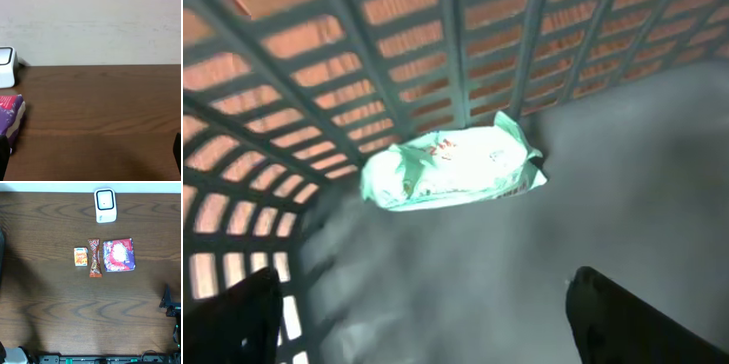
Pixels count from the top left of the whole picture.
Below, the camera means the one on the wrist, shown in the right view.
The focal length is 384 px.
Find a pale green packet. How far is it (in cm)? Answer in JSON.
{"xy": [454, 164], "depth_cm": 23.9}
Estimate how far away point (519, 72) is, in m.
0.211
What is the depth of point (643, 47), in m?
0.224
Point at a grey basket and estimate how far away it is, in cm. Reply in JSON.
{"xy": [656, 152], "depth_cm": 26.4}
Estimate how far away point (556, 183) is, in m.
0.266
